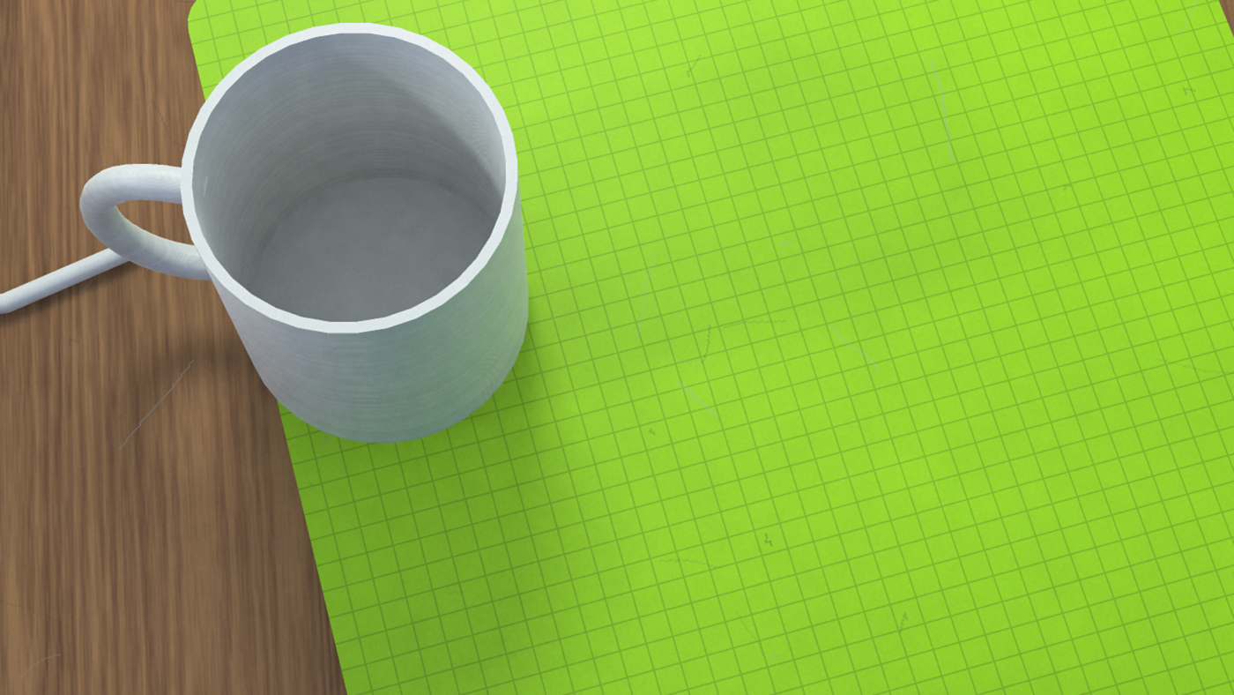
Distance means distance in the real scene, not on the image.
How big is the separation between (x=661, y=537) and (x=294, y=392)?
0.382 feet

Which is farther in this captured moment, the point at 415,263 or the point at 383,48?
the point at 415,263

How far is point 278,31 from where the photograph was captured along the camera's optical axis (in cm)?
67.8

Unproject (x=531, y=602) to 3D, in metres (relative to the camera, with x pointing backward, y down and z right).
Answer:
(-0.620, 0.075, -0.025)

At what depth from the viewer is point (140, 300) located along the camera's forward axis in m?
0.65

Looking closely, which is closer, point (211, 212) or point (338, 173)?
point (211, 212)

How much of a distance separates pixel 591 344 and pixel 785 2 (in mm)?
133

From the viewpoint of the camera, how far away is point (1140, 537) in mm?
628

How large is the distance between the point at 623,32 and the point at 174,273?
0.17 meters

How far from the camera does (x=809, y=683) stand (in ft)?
2.01

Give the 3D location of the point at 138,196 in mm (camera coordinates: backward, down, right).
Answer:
(-566, -41, -129)

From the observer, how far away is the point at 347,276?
64.7 centimetres

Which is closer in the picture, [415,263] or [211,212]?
[211,212]

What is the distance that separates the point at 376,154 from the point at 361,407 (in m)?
0.09

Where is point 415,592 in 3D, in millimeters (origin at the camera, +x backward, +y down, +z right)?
(-620, 72, -59)

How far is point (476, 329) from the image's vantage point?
1.892 feet

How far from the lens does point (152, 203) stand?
26.01 inches

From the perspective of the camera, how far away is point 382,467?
0.63 meters

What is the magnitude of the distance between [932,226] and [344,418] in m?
0.19

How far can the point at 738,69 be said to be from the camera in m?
0.68

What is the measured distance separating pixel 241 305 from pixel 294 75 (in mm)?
73
